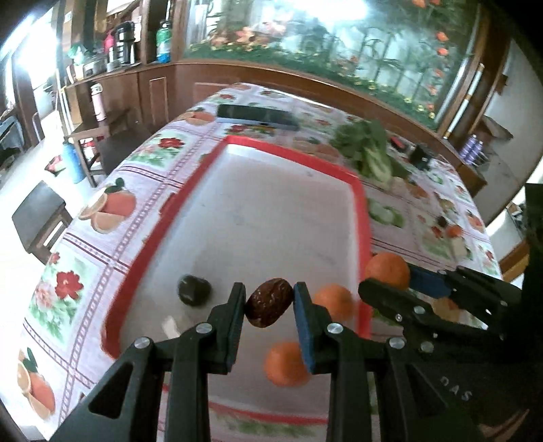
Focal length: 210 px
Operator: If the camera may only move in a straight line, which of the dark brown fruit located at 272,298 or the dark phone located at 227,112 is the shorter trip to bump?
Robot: the dark brown fruit
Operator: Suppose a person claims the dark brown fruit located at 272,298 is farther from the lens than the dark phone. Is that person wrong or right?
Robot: wrong
